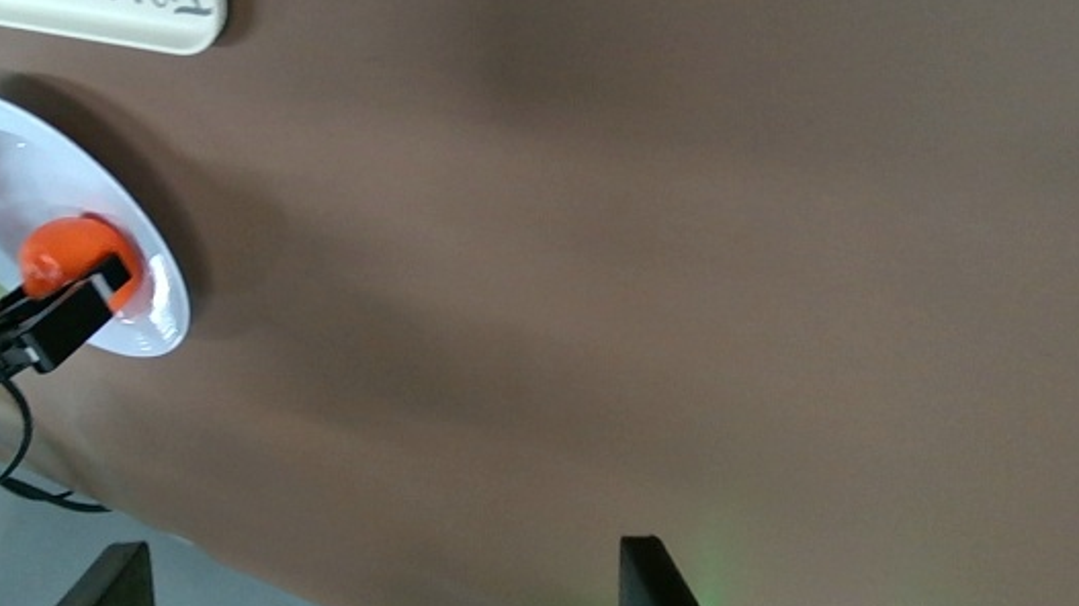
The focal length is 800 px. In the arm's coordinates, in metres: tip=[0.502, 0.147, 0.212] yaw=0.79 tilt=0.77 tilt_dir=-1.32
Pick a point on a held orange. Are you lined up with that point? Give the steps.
Held orange: pixel (74, 252)
Where the gripper would land, going straight down: (652, 70)
Gap right in the image ≈ -0.325 m
Gap up in the image ≈ -0.182 m
Image right, in the arm's axes = (cos(yaw), sin(yaw)) = (cos(0.79), sin(0.79)) = (0.704, 0.710)
Image up, in the arm's axes = (-sin(yaw), cos(yaw)) = (-0.710, 0.704)
Move = gap right × image right + gap up × image up = -0.325 × (0.704, 0.710) + (-0.182) × (-0.710, 0.704) = (-0.100, -0.359) m
New position = tip + move = (0.502, 0.147) + (-0.100, -0.359) = (0.402, -0.212) m
Distance to move = √((-0.100)² + (-0.359)²) = 0.373 m
Lined up (within 0.02 m)? 0.373 ≥ 0.02, so no
